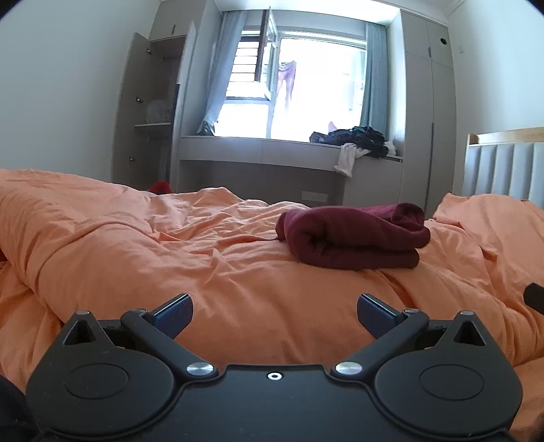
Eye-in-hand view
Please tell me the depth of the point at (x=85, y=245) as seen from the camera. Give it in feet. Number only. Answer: 0.9
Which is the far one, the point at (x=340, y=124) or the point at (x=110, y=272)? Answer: point at (x=340, y=124)
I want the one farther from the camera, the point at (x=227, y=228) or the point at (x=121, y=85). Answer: point at (x=121, y=85)
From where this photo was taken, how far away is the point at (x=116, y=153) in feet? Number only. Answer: 5.7
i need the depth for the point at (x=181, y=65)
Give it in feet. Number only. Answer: 5.0
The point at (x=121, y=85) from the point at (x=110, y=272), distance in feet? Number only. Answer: 7.0
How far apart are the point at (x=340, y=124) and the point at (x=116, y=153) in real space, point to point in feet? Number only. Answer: 7.0
